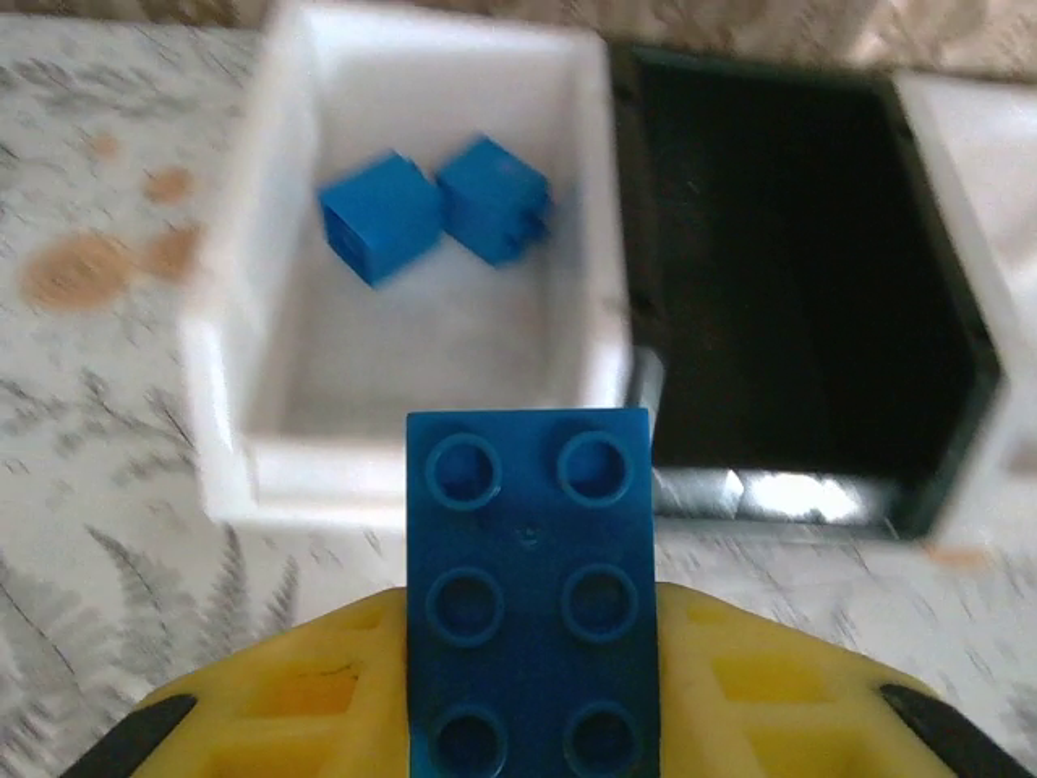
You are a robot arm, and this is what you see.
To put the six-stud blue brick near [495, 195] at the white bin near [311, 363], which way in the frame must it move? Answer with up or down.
Down.
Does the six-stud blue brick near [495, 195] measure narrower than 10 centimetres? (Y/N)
Y.
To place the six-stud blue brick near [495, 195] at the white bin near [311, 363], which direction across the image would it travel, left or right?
Left.
